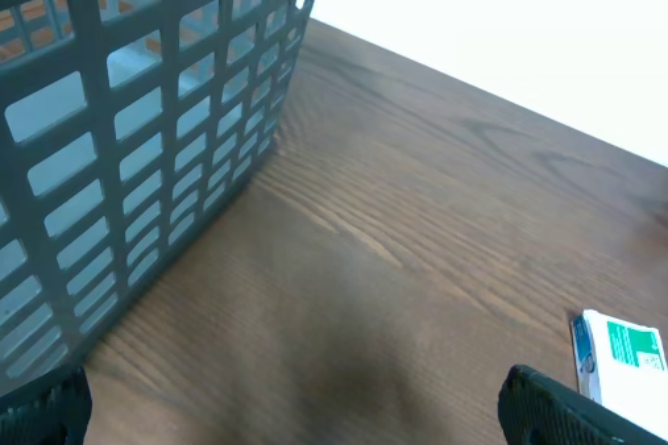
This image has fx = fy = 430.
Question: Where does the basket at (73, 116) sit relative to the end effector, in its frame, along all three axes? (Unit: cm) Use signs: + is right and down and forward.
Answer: -6.7, -4.8, +6.4

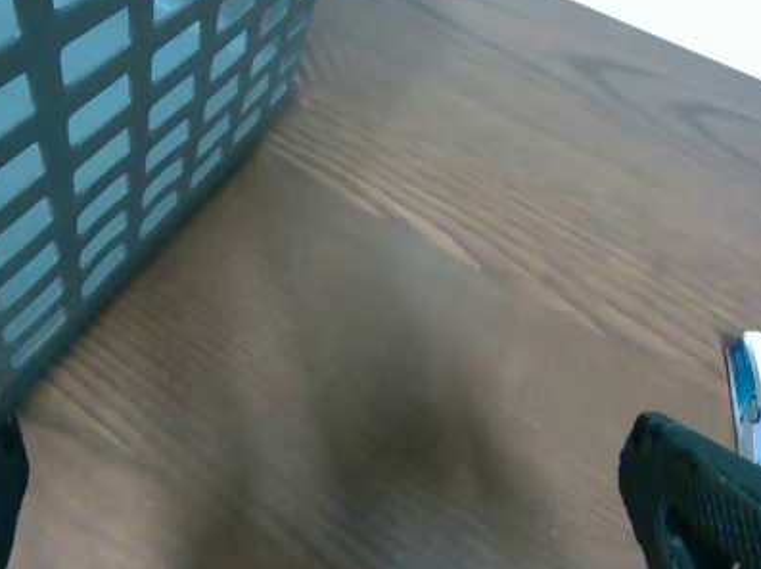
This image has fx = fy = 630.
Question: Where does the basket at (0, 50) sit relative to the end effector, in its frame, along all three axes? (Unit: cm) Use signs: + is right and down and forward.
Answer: -6.7, -4.8, +6.4

